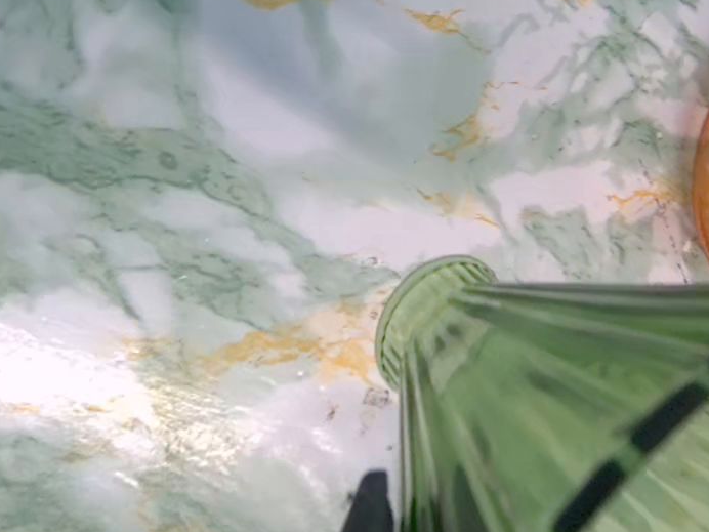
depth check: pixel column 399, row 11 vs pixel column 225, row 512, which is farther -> pixel column 225, row 512
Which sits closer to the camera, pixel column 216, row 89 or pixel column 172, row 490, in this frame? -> pixel column 216, row 89
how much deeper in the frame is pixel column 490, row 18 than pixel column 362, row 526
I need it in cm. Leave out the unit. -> 11.9
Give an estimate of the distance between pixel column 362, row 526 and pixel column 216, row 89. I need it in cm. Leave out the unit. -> 12.7
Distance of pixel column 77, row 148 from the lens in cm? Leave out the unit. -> 17.8
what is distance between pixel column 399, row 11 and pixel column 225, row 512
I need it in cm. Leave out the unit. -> 14.8
